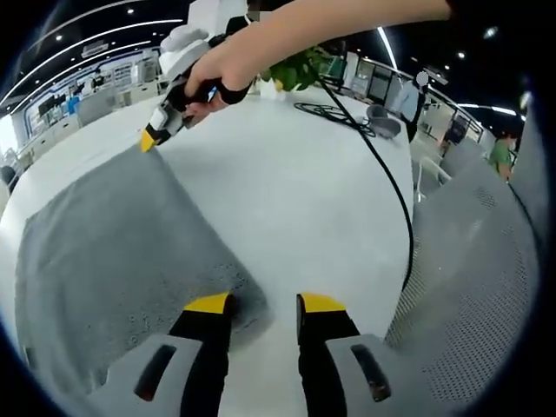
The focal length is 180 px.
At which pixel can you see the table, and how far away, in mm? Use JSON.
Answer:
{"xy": [295, 200], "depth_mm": 223}

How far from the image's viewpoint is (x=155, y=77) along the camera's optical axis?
2.053 metres

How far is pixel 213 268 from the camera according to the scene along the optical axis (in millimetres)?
146

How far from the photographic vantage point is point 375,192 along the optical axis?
266mm

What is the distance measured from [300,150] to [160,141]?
0.241 meters

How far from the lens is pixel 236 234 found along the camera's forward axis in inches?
6.91

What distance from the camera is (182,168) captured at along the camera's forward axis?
243mm

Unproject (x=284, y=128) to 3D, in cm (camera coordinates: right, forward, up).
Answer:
(2.8, 40.5, 19.8)

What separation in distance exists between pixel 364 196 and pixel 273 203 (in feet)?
0.467

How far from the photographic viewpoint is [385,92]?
415.1 centimetres

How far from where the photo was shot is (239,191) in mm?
221

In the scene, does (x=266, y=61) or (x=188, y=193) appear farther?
(x=188, y=193)

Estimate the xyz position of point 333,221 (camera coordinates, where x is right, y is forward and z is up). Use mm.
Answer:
(70, 205, -11)

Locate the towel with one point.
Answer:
(113, 261)

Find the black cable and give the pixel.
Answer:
[388, 173]

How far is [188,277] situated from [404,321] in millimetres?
206

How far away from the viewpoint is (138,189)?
0.660 feet

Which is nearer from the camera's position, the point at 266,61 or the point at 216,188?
the point at 266,61

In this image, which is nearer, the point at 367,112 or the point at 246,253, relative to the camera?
the point at 246,253

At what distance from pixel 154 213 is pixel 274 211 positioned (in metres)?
0.139
